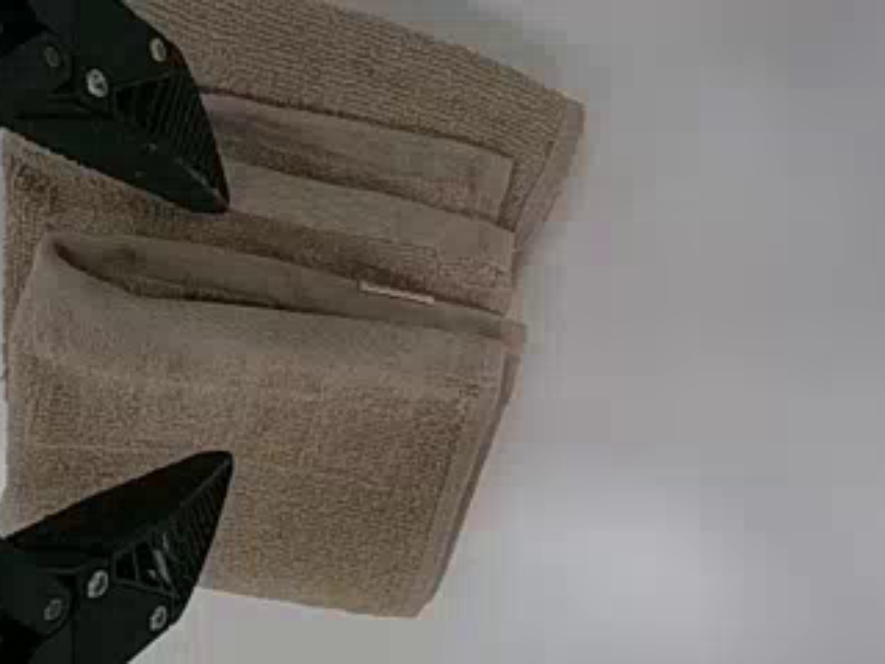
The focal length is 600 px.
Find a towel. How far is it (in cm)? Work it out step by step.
Pixel: (194, 347)
Edges: (13, 365), (475, 481)
Size in the image = √((475 - 13)² + (481 - 365)²) = 476 px
Physical size ≈ 17.0 cm
Depth = focal length × physical size / size in the image = 600 × 17.0 / 476 = 21.4 cm
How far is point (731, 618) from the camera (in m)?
0.338
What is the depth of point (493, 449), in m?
0.282
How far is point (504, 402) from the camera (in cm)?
23.6
